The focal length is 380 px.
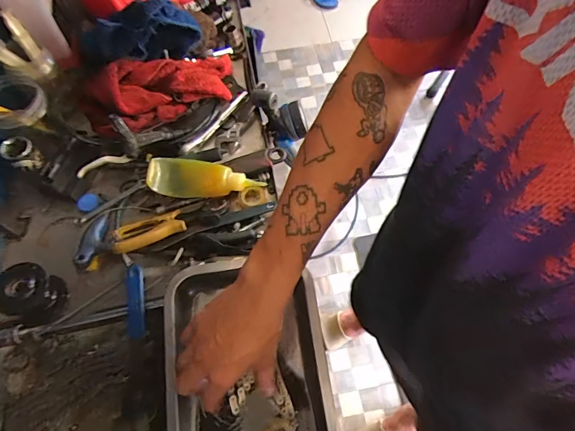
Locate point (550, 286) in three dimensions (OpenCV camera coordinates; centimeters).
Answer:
(16.8, 4.6, 24.5)

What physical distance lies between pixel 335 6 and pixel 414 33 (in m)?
2.098

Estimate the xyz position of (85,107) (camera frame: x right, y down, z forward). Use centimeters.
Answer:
(-32.1, -17.2, 61.1)

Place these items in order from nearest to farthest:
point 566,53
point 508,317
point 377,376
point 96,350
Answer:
point 566,53, point 508,317, point 96,350, point 377,376

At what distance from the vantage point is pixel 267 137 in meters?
0.671

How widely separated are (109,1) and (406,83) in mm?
590

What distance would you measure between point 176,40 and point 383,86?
42.4 cm

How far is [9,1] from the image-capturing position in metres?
0.581

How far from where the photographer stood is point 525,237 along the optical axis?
0.833 feet

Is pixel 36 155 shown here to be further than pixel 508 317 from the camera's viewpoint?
Yes

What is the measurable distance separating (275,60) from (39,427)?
184.7 centimetres

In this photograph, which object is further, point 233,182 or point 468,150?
point 233,182

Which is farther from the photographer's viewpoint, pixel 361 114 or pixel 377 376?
pixel 377 376

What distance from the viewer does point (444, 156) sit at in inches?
13.06

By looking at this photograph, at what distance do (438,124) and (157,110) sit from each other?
1.480ft

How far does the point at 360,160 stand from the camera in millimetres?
361

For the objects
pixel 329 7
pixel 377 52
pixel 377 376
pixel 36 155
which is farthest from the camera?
pixel 329 7

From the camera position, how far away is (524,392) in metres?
0.302

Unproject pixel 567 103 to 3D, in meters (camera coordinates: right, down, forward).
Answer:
(0.150, -0.060, 0.205)

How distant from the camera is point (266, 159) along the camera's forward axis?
0.595 m

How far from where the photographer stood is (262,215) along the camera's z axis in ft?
1.895

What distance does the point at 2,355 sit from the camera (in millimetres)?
496

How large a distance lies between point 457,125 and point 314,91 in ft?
5.324
